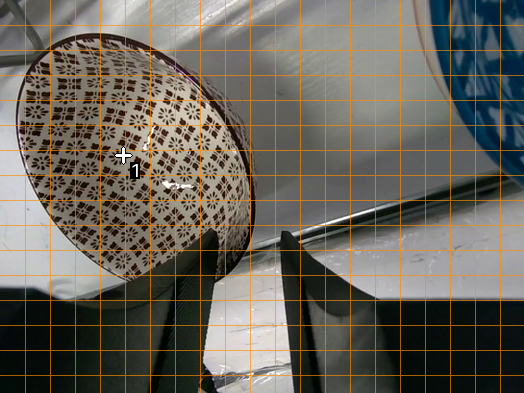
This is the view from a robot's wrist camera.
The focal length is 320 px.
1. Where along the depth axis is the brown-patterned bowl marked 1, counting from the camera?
Approx. 7.2 in.
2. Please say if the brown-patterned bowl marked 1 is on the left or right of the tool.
Left.
